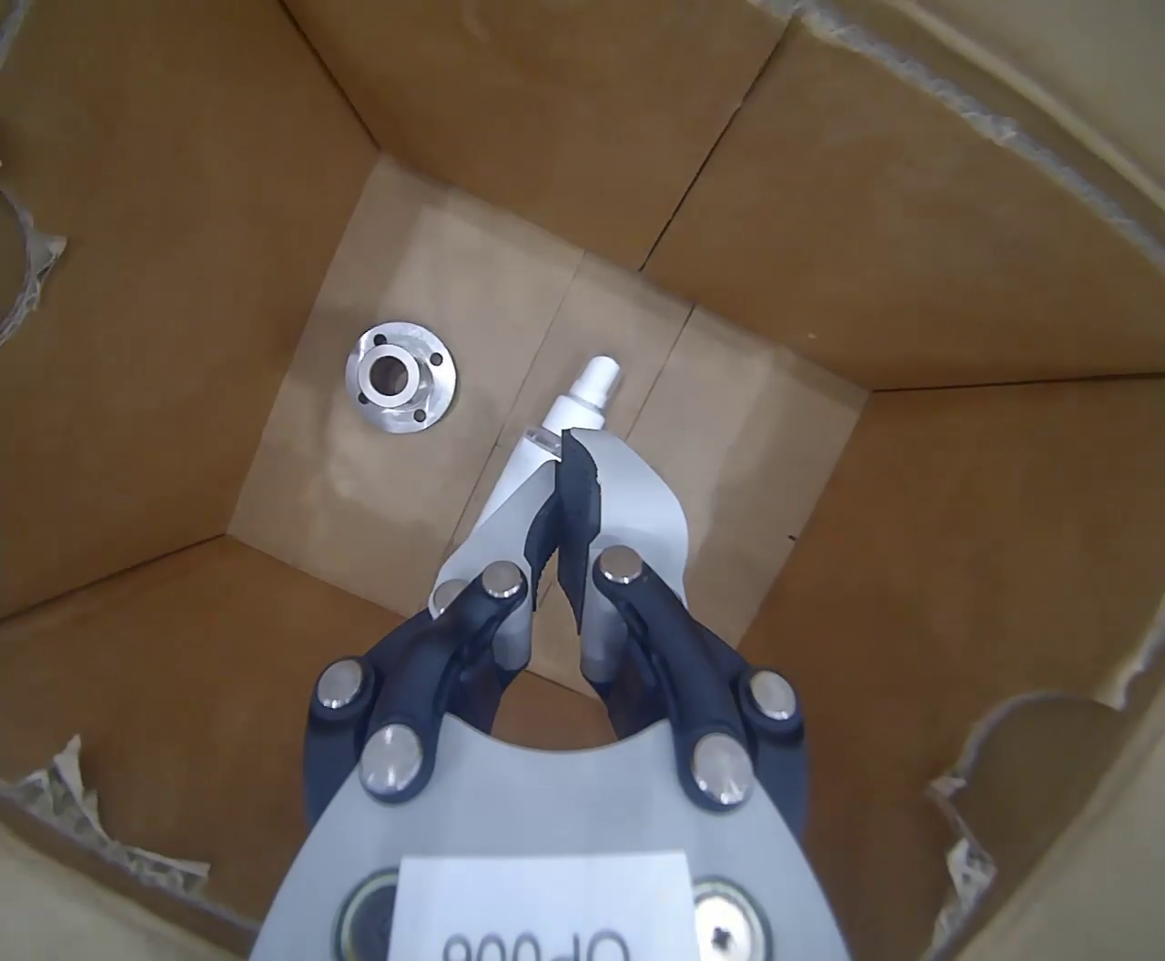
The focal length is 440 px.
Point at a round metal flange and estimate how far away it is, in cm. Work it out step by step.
Position in the image: (398, 371)
Opposite edges: (400, 321), (400, 432)
Apparent span = 432 - 321 = 111 px
Actual span ~ 5.6 cm
Distance from the camera = focal length * actual span / apparent span = 440 * 5.6 / 111 = 22.2 cm
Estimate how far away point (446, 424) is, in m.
0.233
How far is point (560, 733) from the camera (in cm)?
21.7
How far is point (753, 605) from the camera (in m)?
0.242
